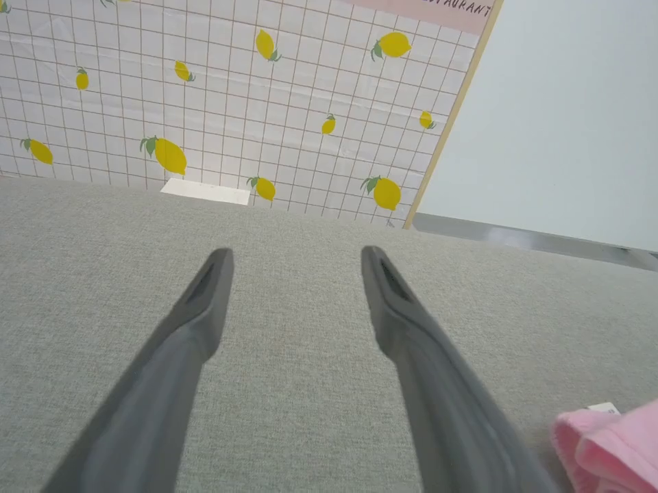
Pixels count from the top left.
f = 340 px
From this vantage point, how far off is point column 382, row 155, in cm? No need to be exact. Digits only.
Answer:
88
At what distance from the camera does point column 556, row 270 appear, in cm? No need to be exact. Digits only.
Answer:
45
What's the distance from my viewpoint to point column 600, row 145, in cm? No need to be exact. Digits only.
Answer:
114
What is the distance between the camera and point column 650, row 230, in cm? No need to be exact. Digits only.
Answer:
137
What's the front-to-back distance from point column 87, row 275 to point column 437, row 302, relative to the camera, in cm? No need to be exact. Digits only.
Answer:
8
